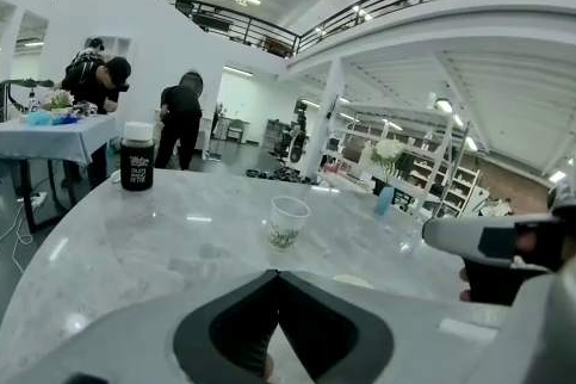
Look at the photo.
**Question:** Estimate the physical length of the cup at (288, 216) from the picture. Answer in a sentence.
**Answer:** The length of the cup at (288, 216) is about 0.102 m.

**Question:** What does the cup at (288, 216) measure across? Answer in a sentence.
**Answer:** The physical width of the cup at (288, 216) comes out to 0.062 m.

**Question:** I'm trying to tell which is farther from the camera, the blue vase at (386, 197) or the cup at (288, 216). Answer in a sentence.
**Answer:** Seen from the camera, of the blue vase at (386, 197) and the cup at (288, 216) the further one is the blue vase.

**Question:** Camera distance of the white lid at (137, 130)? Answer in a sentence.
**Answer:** Looking through the camera, the white lid at (137, 130) is about 0.336 m away.

